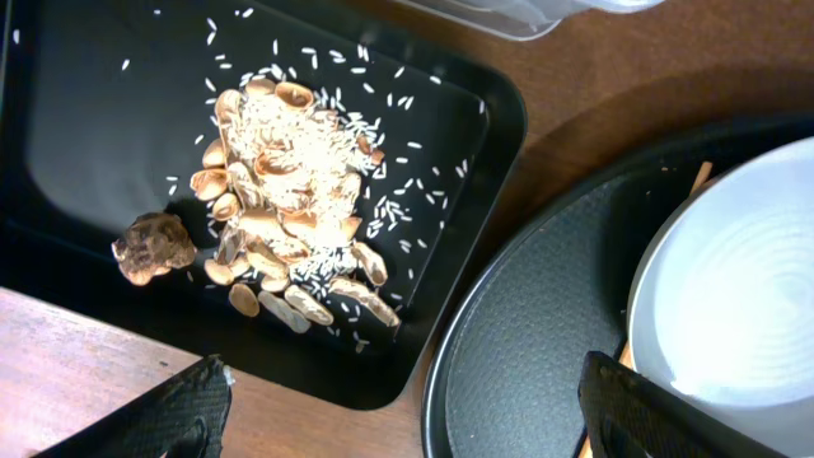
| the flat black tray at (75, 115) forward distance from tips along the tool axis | 15.9 cm. |
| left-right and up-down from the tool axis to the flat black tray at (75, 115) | 18.3 cm left / 3.0 cm up. |
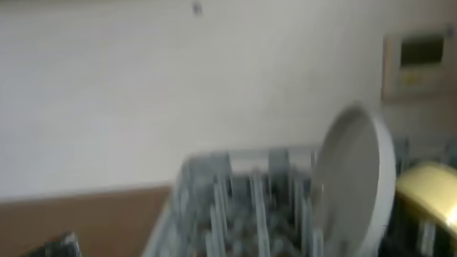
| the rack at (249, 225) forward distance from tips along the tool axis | 29.6 cm. |
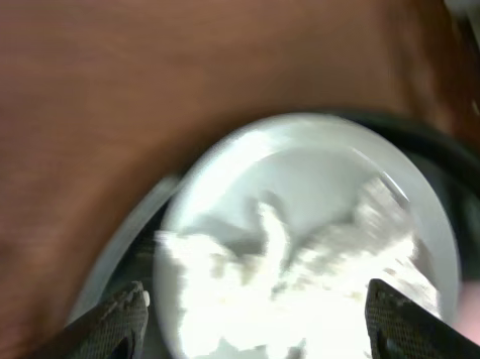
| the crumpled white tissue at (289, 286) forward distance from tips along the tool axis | 8.2 cm. |
